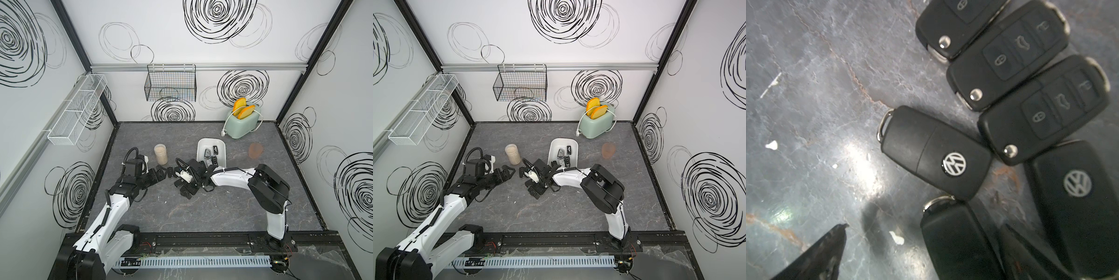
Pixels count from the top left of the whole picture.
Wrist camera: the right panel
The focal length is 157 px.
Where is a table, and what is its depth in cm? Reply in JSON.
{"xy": [799, 109], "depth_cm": 11.9}
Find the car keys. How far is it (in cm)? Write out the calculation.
Pixel: (935, 155)
Edge pixels: (917, 177), (947, 124)
Size in pixels = √((947 - 917)² + (177 - 124)²) = 61 px
Actual size ≈ 3.2 cm
Depth = focal length · actual size / size in pixels = 157 · 3.2 / 61 = 8.2 cm
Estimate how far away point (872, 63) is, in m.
0.112
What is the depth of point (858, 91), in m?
0.113
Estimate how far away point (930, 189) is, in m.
0.104
